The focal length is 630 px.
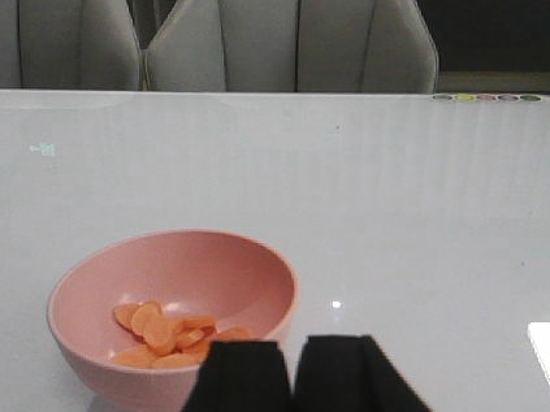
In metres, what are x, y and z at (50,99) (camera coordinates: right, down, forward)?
(-0.291, -0.138, 0.835)

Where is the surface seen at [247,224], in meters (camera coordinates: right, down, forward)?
(-0.023, 0.015, 0.527)

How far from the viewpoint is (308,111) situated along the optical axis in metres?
0.773

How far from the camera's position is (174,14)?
1.028 metres

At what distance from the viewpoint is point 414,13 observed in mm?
951

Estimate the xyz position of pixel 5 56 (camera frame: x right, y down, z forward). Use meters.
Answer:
(-0.462, -0.256, 1.113)

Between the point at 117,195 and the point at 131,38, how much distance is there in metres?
0.508

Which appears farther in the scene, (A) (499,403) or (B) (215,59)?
(B) (215,59)

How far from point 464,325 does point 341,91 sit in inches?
27.36

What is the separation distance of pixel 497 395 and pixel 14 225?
15.56 inches

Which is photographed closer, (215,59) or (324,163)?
(324,163)

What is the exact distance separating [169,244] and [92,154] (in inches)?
11.99

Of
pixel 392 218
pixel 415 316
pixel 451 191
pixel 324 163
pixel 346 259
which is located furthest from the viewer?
pixel 324 163

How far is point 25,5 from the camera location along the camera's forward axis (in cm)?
109.8

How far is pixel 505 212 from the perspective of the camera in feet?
1.749

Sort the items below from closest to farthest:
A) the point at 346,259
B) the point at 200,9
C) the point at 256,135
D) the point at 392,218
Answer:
the point at 346,259 < the point at 392,218 < the point at 256,135 < the point at 200,9

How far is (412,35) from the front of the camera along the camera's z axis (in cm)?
93.6

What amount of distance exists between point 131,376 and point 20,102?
24.95 inches

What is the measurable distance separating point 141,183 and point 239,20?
21.02 inches

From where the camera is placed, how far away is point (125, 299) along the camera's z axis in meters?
0.393

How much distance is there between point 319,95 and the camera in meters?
0.822

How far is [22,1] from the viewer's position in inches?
43.26
